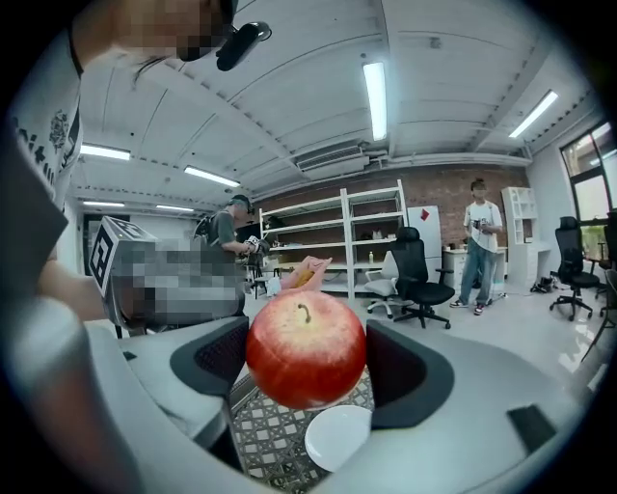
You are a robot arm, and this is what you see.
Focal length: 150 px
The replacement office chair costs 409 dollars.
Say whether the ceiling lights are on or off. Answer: On.
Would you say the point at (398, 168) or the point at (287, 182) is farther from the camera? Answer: the point at (287, 182)
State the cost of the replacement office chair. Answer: The replacement office chair costs 409 dollars.
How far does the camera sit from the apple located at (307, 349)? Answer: 0.2 feet
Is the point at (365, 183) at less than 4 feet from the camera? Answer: no
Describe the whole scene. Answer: A gripper holds a red apple above a patterned surface with a white plate on it. Behind it is a bright room with white shelves against a brick wall, black office chairs and long ceiling lights. Several people are around, including one standing on the right in a white T-shirt and jeans.
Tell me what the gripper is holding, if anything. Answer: The gripper is holding a red apple between its two jaws.
